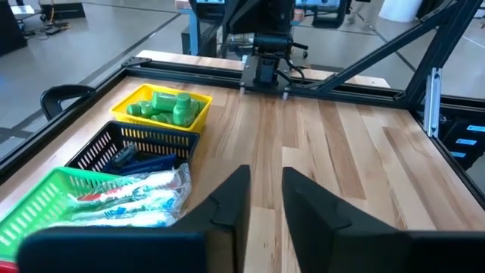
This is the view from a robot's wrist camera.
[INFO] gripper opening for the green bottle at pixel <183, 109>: 1.2 inches
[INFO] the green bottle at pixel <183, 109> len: 2.1 inches
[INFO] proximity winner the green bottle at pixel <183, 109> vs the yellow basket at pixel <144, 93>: the green bottle
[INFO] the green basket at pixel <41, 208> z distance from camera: 11.4 inches
